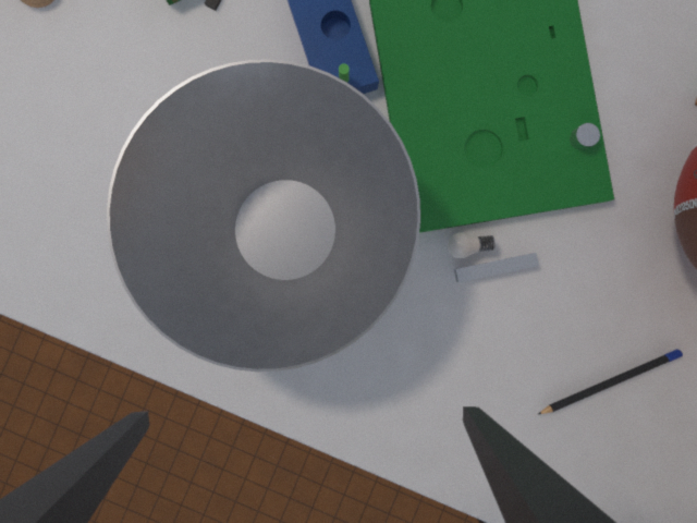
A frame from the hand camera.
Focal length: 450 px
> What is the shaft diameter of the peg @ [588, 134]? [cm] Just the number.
2.0
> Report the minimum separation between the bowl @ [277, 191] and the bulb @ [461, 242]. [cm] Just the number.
8.0
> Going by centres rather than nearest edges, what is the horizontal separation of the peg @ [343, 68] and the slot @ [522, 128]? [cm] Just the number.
16.5
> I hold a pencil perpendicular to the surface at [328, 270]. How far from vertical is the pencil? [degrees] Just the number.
60
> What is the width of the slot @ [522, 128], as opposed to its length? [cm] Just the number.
0.9
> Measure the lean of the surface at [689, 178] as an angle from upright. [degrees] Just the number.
8
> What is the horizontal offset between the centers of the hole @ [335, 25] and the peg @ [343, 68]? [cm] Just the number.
4.9
